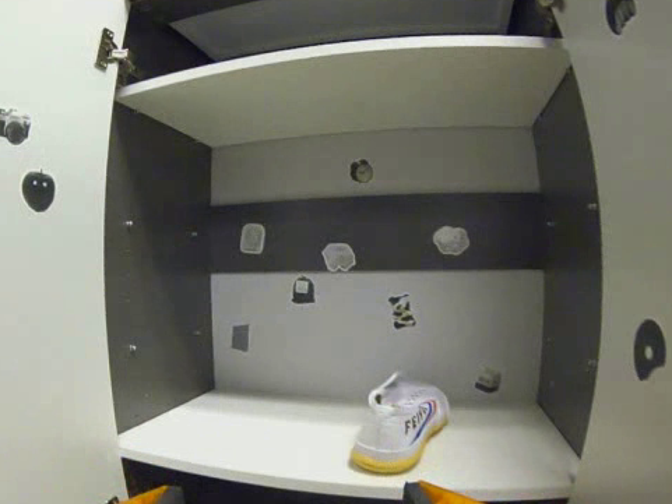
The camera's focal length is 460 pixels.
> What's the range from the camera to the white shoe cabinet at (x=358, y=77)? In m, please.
0.453 m
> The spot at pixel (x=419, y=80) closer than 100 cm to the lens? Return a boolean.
true
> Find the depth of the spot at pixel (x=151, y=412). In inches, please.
19.3 in
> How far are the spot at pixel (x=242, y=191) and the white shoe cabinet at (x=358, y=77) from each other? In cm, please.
30.8 cm
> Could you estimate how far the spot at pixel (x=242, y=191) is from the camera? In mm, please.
683 mm
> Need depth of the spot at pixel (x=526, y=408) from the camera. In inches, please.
21.2 in
